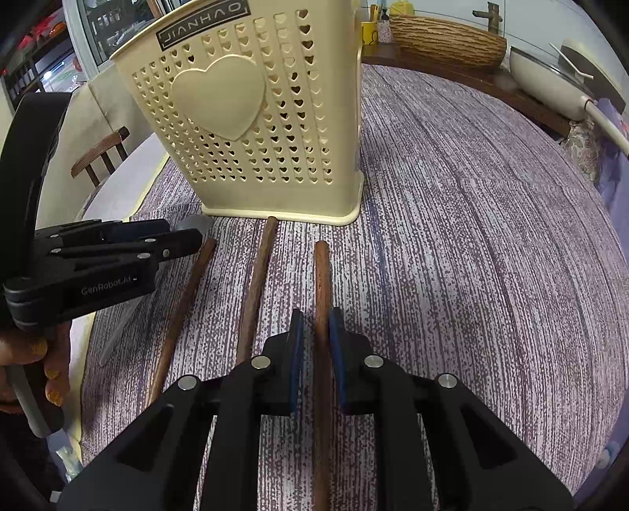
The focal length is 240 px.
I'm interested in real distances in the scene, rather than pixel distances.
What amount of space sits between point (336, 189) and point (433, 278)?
8.0 centimetres

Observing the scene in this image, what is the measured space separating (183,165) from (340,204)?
0.115 m

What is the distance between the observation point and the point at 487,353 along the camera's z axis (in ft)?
0.336

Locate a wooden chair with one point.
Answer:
(102,153)

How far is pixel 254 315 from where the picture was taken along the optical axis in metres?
0.135

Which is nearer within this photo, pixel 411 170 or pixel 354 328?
pixel 354 328

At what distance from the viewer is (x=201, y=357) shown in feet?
0.407

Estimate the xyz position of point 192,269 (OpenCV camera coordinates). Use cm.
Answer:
(-9.0, 1.1, 16.1)

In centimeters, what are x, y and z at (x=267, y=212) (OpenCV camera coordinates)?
(-3.4, -3.0, 17.3)

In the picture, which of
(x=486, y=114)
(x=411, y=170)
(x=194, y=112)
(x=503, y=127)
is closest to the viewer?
(x=194, y=112)

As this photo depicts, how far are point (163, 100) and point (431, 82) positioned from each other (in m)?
0.446

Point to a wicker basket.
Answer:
[444,39]

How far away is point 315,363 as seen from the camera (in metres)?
0.117

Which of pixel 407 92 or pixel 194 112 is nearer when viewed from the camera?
pixel 194 112

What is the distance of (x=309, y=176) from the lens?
0.136m

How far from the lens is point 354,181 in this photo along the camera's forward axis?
146 millimetres

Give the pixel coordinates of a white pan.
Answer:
[550,82]

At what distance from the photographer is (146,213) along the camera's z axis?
0.205 m

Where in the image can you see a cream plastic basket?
(275, 129)

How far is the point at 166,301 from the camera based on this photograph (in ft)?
0.487

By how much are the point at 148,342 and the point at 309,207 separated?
14.9 cm
